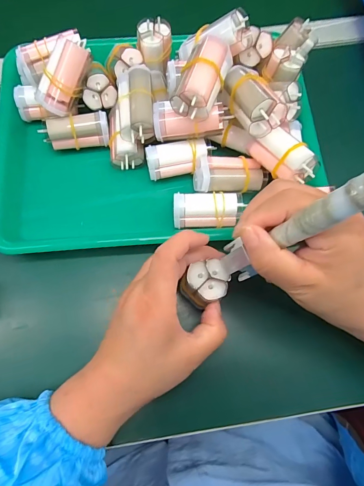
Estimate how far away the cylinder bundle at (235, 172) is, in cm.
31.2
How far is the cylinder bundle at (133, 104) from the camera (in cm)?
30.9
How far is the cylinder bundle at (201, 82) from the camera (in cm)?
27.5
